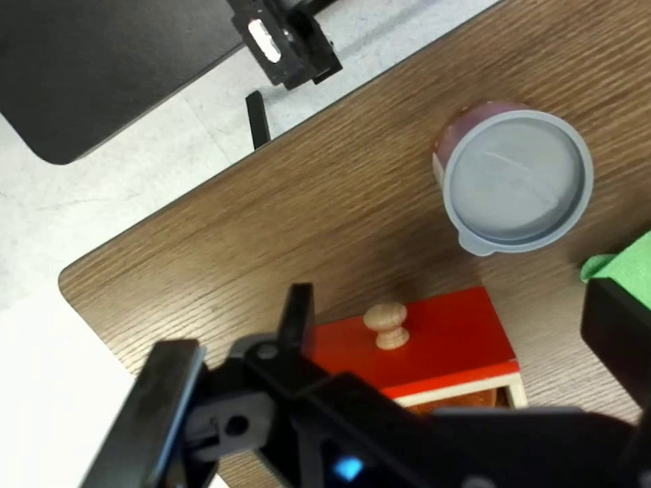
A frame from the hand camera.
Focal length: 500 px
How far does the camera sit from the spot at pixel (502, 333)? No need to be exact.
24 centimeters
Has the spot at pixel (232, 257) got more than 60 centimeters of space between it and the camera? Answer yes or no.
No
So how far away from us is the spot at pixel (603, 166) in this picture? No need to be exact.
27 centimeters
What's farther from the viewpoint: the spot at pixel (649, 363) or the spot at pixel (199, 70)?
The spot at pixel (199, 70)
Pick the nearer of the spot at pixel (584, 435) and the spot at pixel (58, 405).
The spot at pixel (584, 435)
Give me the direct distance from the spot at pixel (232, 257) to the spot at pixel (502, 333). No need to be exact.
17 centimeters
